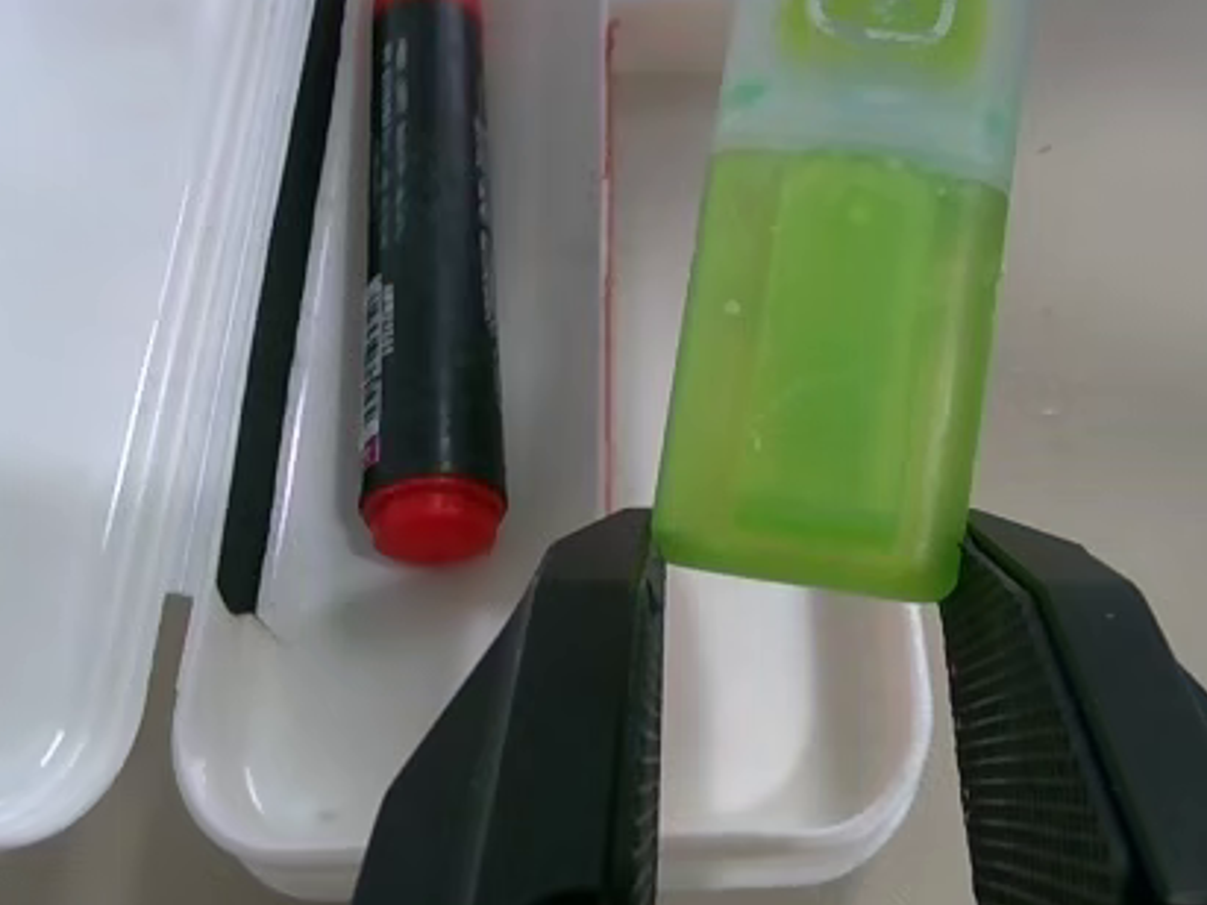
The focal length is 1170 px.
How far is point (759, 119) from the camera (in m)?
0.09
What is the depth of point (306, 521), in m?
0.15
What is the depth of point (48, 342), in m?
0.13
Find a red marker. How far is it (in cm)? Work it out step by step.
Location: (424, 230)
Endpoints: (368, 227), (488, 227)
Size in pixels = 488 - 368 = 120 px
Physical size ~ 1.7 cm
Distance = focal length * physical size / size in pixels = 1170 * 1.7 / 120 = 16.6 cm
